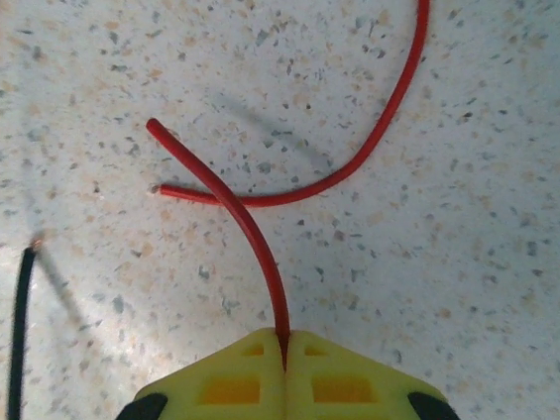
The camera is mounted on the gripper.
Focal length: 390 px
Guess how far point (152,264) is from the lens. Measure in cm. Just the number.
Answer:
11.1
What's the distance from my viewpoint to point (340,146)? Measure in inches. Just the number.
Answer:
4.3
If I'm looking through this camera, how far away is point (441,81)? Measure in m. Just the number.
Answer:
0.109
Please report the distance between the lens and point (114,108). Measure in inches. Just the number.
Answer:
4.2
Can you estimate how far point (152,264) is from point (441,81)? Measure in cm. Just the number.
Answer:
9.7
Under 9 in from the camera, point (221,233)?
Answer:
Yes
